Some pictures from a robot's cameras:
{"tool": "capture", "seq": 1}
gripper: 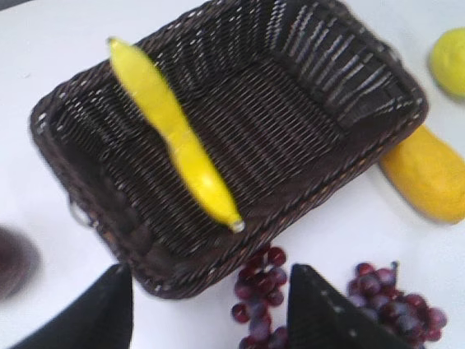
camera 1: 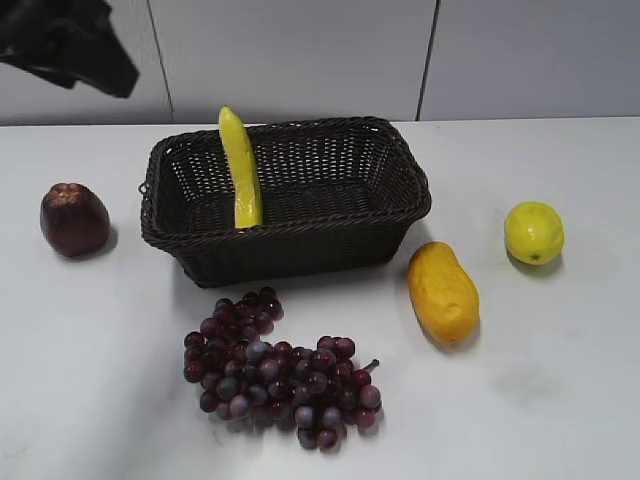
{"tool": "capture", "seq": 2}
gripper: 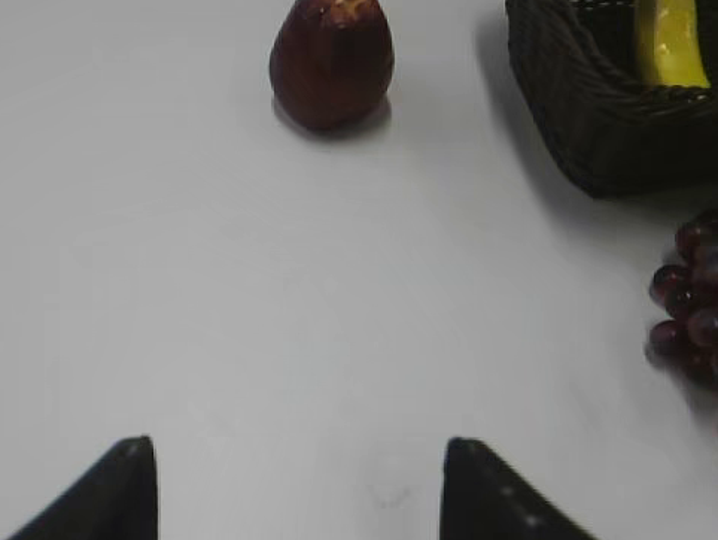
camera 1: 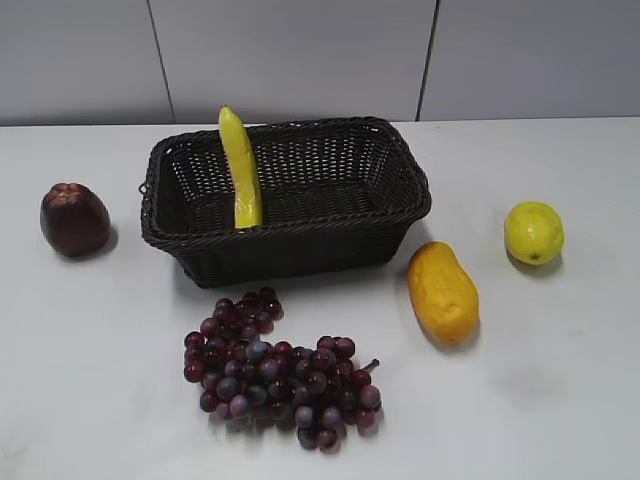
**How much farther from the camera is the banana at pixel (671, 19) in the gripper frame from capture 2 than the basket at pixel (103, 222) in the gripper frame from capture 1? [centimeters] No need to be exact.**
13 cm

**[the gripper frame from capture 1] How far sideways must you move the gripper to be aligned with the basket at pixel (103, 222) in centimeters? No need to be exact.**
left 8 cm

